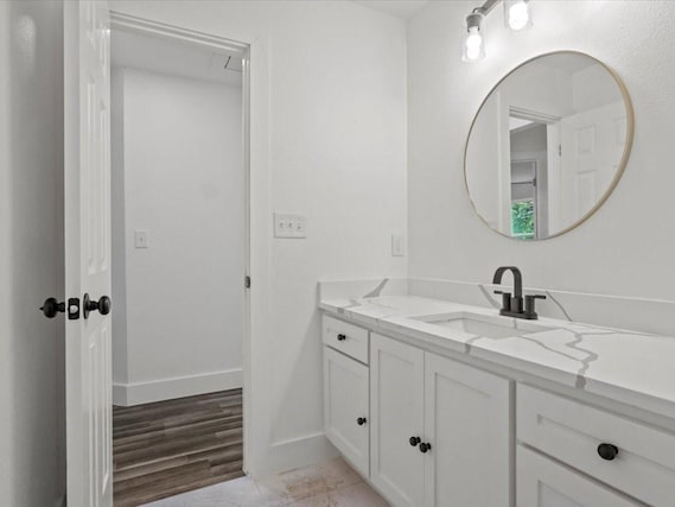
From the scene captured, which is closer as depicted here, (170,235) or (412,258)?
(412,258)

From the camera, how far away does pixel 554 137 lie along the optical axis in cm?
146

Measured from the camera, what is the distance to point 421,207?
217cm

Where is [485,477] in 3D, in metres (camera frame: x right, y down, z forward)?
(0.39, 0.59, 1.04)

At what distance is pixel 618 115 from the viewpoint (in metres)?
1.26

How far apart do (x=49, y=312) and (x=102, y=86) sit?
2.89 ft

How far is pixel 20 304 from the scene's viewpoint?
103 centimetres

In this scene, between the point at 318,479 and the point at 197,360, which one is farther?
the point at 197,360

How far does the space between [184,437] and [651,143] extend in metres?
2.51

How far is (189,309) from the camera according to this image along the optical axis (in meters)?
2.94

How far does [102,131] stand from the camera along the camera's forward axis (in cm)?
143

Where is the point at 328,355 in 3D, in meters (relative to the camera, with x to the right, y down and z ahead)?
(-0.05, 0.50, 1.94)

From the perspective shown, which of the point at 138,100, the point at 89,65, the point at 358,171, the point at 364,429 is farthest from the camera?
the point at 138,100

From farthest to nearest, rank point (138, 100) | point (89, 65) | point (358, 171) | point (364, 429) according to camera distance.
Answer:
1. point (138, 100)
2. point (358, 171)
3. point (364, 429)
4. point (89, 65)

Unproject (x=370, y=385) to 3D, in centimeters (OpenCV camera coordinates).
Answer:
(13, 52, 157)

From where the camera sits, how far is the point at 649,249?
1.19 metres

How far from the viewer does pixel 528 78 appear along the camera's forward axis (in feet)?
5.15

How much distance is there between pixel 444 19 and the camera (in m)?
1.99

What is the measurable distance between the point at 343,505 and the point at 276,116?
5.72 ft

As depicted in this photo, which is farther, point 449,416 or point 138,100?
point 138,100

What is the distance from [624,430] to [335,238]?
1.49 meters

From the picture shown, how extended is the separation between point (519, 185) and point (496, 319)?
0.56 m

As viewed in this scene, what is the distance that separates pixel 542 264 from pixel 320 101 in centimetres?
130
